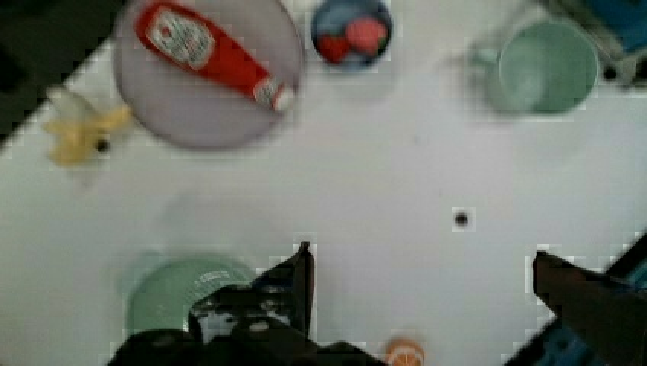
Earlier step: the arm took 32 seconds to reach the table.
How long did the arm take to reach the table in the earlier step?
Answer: The arm took 32 seconds to reach the table.
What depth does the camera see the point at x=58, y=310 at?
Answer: About 0.660 meters.
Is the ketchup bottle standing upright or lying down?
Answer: The ketchup bottle is lying on its side.
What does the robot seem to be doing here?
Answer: It seems to be handling a pale green dish on a white table set with toy food and tableware.
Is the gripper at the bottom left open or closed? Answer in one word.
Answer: Closed
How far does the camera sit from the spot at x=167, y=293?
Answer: About 0.648 meters.
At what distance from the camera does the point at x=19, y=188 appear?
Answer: About 0.662 meters.
